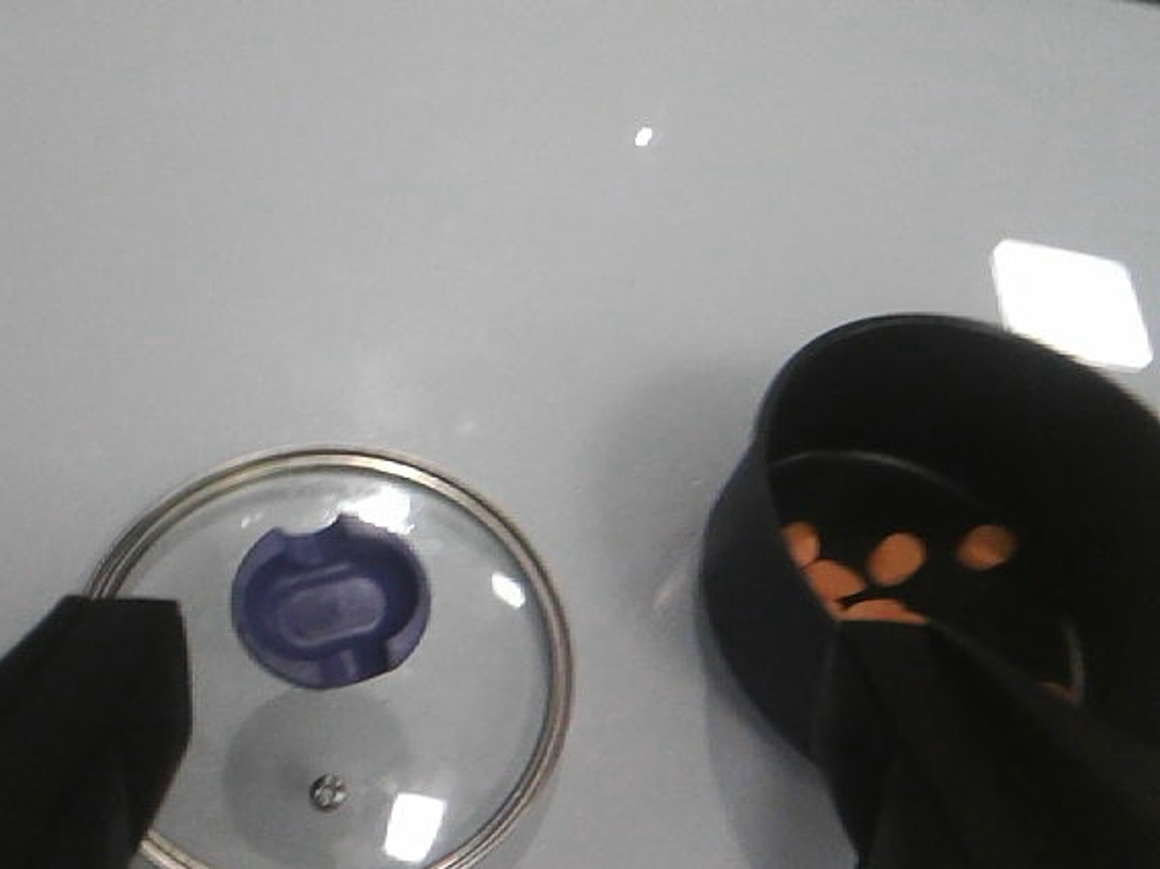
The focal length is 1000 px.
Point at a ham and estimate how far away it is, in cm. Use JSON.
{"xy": [884, 576], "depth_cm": 40.6}
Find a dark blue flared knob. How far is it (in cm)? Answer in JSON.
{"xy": [337, 679], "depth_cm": 30.2}
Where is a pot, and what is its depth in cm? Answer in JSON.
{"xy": [915, 533], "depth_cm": 42.3}
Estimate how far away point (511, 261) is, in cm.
48.5
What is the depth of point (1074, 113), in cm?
62.3
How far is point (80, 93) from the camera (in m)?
0.506
